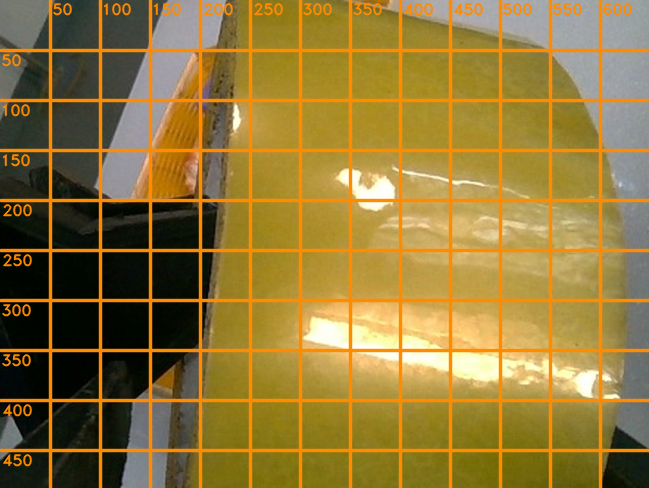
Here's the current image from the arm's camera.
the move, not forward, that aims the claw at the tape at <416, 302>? 0.9 cm to the right, then 3.1 cm up.
